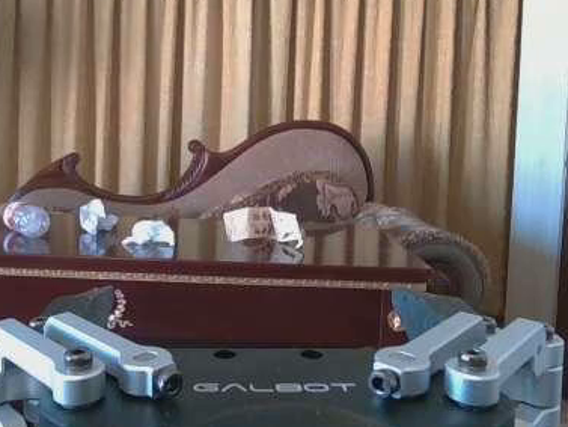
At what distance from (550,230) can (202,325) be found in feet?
6.431

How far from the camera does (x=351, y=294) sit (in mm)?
1113

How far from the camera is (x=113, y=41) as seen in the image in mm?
3065

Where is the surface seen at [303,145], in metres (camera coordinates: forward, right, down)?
(2.657, 0.085, -0.308)

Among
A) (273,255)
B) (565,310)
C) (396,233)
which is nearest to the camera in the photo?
(273,255)

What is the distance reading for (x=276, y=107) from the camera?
3.214 meters

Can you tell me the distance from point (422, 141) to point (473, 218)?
0.519 m

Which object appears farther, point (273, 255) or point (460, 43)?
point (460, 43)

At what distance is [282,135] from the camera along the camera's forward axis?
8.757 ft

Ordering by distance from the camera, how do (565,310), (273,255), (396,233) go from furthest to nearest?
(565,310), (396,233), (273,255)

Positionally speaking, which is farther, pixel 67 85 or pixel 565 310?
pixel 67 85

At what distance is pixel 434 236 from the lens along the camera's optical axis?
1.895 m

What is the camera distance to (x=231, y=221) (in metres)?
1.256

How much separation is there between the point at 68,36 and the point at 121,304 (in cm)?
239.8

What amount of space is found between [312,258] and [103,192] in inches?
68.22

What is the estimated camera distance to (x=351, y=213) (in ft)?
8.038

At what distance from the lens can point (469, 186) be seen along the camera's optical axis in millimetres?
3395

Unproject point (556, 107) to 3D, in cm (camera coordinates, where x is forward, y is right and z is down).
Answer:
(255.4, 113.8, -44.8)

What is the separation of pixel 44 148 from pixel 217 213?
128.1 cm

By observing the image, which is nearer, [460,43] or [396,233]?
[396,233]

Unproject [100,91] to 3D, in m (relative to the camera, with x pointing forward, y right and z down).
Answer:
(3.077, -0.995, -0.661)

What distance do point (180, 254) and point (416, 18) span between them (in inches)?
100.82

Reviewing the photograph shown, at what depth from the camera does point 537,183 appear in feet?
8.928
